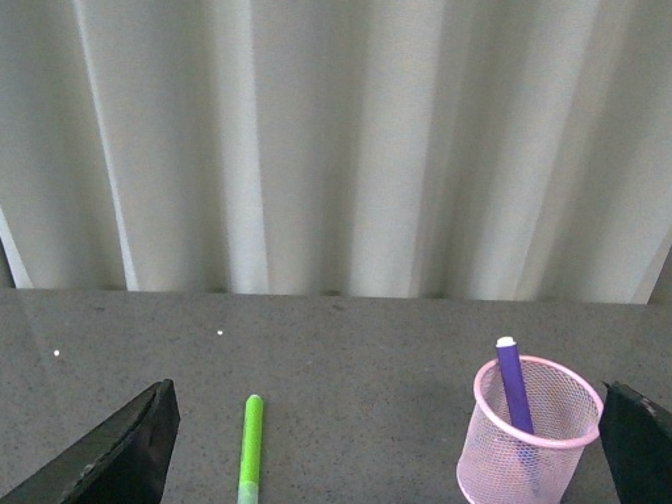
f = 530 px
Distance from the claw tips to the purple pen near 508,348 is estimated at 12.2 in.
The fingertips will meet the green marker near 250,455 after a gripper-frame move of 3.1 in left, 10.1 in down and 8.8 in forward.
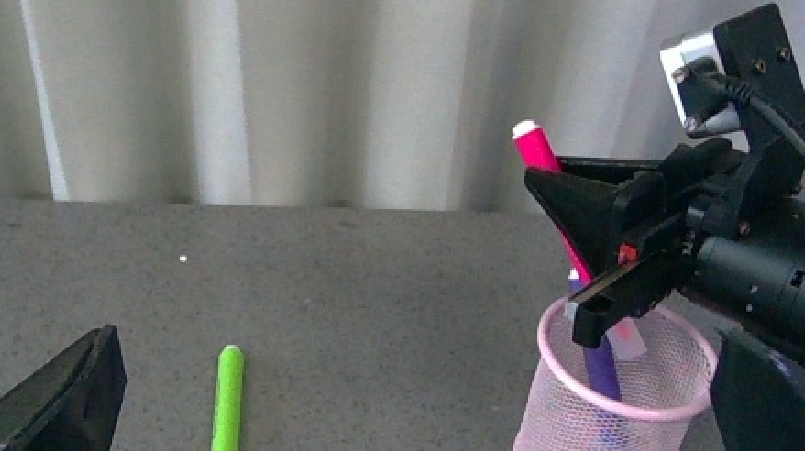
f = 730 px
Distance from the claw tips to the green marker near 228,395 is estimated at 14.6 in.
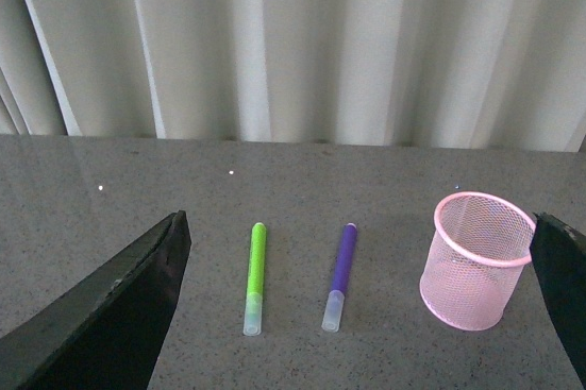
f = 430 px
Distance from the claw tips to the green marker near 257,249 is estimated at 14.6 in.
